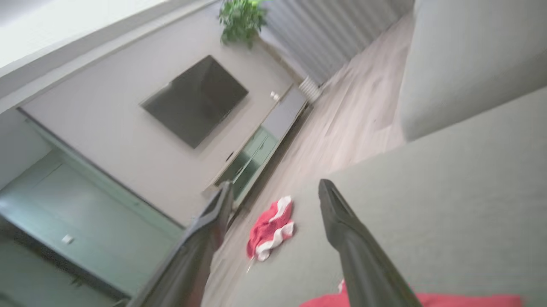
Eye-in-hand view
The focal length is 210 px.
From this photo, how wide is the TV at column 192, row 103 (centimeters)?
72.9

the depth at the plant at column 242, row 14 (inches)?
117.0

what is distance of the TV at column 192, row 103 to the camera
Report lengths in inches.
99.5

